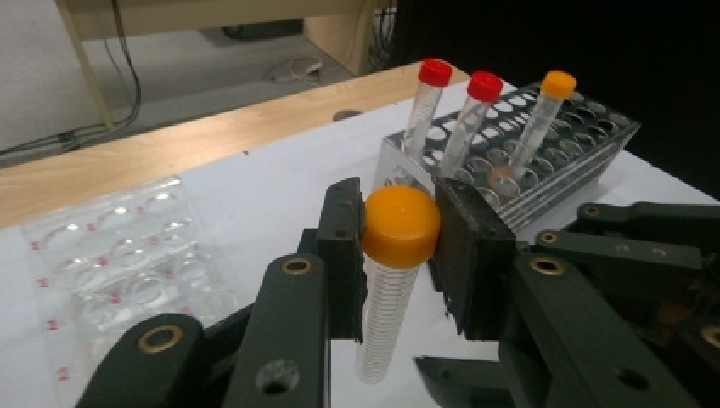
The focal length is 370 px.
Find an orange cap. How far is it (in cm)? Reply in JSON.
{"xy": [401, 233], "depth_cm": 8.8}
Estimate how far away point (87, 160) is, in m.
0.350
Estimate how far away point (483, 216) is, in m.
0.080
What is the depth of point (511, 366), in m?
0.069
